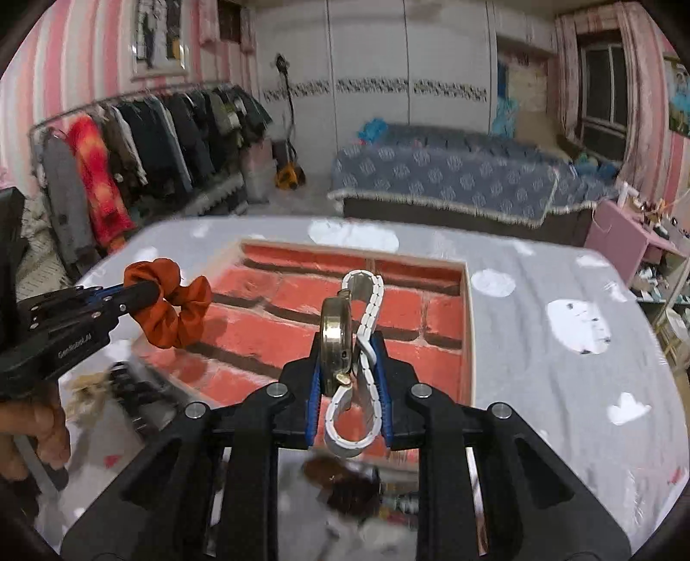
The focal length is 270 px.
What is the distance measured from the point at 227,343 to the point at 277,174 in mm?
3115

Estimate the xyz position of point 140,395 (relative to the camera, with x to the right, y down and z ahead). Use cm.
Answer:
(-18.5, 10.9, 17.0)

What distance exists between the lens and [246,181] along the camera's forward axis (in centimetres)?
257.0

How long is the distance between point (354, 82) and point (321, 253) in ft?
10.508

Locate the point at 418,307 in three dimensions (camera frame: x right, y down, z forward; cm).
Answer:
(8.2, 3.6, 29.1)

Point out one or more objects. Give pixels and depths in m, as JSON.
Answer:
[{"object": "brass-cased watch", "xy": [334, 341], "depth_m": 0.099}, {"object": "table", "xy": [539, 389], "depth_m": 0.180}]

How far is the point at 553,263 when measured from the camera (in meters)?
0.329

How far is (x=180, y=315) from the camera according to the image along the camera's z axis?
0.200 meters

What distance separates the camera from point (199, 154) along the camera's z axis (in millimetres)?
1502

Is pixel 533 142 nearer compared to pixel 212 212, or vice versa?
pixel 212 212

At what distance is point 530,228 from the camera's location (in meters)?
1.263

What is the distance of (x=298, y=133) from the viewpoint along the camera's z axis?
3086 millimetres

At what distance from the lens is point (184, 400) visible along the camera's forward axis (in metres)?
0.176

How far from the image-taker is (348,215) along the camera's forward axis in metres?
1.461

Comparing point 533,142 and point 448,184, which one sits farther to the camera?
point 533,142

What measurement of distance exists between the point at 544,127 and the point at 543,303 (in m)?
3.521

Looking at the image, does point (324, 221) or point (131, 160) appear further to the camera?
point (131, 160)

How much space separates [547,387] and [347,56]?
3505 millimetres
